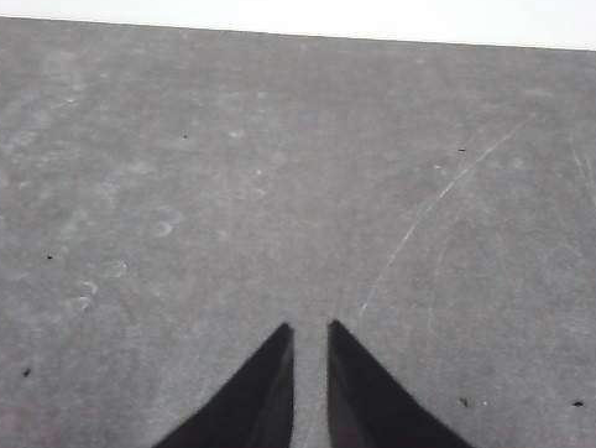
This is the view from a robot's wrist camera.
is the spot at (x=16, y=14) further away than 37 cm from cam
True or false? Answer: True.
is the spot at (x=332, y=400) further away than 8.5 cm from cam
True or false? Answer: True.
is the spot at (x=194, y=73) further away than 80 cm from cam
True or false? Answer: False.
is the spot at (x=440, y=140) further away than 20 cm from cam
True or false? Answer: True.
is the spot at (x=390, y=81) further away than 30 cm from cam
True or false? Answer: True.
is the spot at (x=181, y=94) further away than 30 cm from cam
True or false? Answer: True.
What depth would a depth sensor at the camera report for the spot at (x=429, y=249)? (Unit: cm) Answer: 34.8 cm.
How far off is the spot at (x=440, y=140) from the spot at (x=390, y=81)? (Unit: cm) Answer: 13.4 cm.
